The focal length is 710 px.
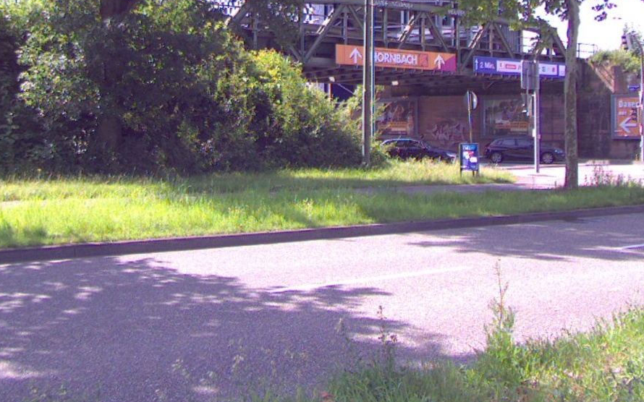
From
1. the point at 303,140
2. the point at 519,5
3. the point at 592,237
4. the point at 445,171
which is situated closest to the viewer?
the point at 592,237

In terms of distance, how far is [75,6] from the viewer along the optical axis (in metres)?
19.4

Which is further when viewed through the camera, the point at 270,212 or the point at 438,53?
the point at 438,53

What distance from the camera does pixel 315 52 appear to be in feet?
124

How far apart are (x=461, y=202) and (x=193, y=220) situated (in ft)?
19.7

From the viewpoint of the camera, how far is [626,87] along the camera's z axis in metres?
49.7

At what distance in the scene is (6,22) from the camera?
24.0m

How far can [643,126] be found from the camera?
4940cm

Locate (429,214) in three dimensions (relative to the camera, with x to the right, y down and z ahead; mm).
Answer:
(1849, 207, 13003)

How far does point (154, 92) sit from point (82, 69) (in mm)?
2233

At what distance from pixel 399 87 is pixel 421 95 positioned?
221cm

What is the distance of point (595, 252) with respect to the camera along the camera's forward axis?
980 centimetres

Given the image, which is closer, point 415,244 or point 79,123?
point 415,244

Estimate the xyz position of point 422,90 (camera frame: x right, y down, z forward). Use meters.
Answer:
(7.32, -7.87, 53.63)

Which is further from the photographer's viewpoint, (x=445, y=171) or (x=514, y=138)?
(x=514, y=138)

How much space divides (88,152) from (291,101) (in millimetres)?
8345

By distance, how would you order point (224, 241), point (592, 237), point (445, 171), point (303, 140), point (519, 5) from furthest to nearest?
1. point (303, 140)
2. point (445, 171)
3. point (519, 5)
4. point (592, 237)
5. point (224, 241)

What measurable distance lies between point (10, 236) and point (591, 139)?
47.5 meters

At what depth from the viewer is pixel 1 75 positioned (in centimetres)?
2160

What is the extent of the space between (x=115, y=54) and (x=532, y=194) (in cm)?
1172

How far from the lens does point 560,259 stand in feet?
30.1

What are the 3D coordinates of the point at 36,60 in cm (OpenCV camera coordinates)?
(-847, -397, 2001)

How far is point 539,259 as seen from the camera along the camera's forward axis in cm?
925
